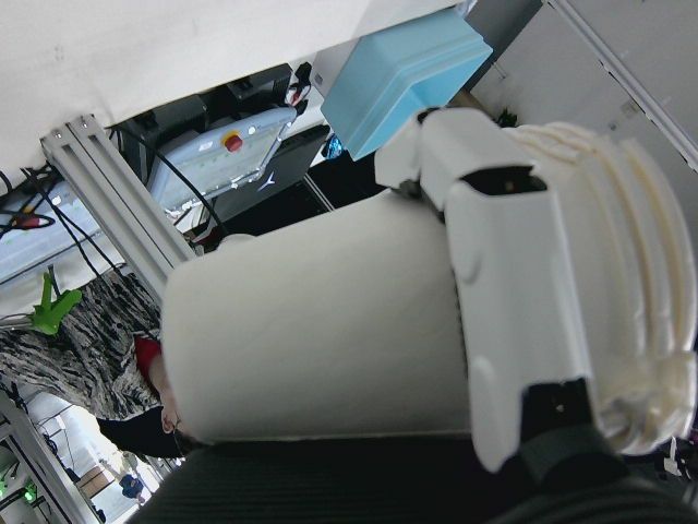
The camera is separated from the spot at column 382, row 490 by 10.4 cm.
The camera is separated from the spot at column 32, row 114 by 52.7 cm.
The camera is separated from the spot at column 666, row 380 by 9.9 cm.
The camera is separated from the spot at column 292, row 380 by 11.4 cm.
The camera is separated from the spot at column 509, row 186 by 8.9 cm.
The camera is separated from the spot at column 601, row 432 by 7.7 cm.
